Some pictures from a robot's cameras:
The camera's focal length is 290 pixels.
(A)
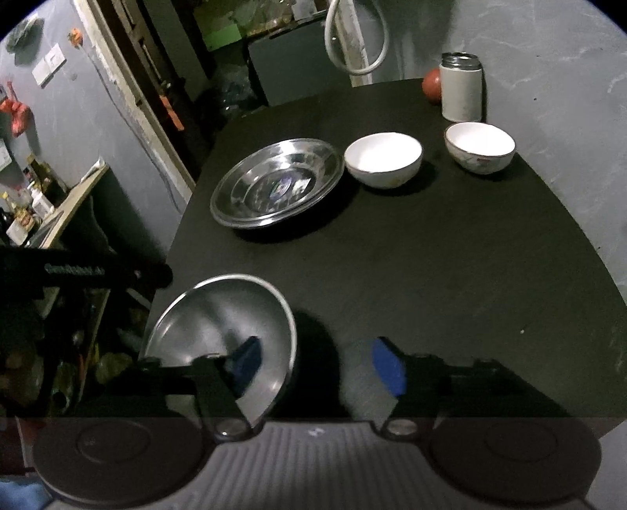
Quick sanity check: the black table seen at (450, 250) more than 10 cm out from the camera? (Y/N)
Y.
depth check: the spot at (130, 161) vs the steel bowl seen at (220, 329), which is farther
The spot at (130, 161).
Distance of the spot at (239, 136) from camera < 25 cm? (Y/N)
N.
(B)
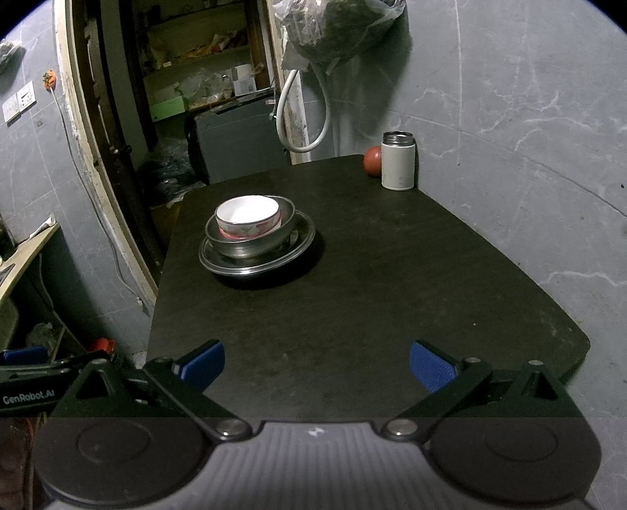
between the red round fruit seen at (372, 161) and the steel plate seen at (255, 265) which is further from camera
The red round fruit.
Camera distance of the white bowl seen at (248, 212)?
37.2 cm.
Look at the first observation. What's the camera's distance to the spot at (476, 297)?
21.0 cm.
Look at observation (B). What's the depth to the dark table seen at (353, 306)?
32.1 cm.
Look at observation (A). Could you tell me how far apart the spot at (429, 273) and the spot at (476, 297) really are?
4.6 cm.
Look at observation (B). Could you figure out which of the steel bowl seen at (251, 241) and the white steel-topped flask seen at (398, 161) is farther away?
The white steel-topped flask.
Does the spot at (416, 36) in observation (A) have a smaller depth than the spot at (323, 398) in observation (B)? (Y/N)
N.
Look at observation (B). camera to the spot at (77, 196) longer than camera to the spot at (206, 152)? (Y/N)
N.
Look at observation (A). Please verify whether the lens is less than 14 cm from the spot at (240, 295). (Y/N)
N.
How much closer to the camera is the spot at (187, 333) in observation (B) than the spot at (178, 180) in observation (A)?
67.4 cm.
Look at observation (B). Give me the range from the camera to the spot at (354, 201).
52.3 cm.
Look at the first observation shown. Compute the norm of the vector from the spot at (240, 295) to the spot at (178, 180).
100.1 cm.
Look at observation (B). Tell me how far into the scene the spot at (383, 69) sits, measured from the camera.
49.9 cm.
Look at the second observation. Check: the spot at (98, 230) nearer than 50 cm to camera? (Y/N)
N.
